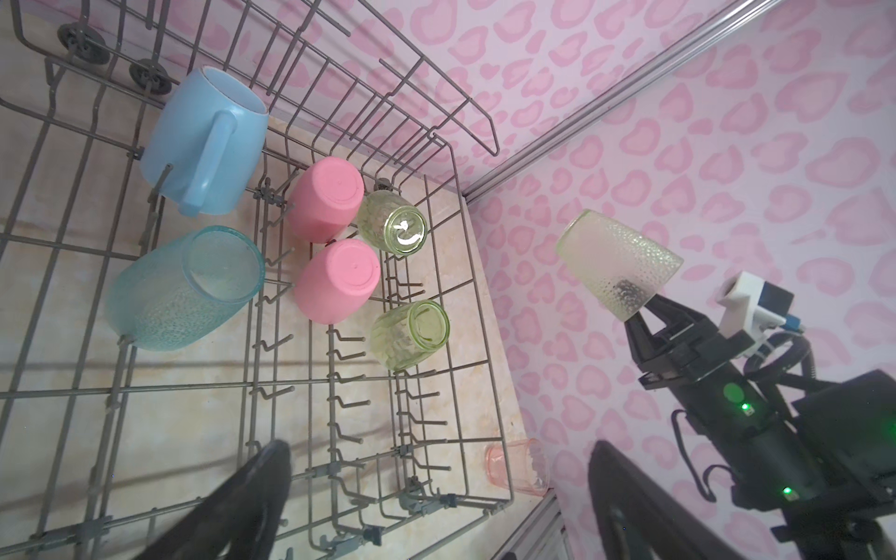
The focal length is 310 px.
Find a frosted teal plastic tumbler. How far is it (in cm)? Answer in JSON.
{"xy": [179, 290], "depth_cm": 21.6}
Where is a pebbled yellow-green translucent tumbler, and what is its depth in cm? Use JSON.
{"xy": [616, 262], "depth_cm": 31.3}
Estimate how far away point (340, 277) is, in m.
0.31
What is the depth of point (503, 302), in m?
0.85
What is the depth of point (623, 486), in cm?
7.6
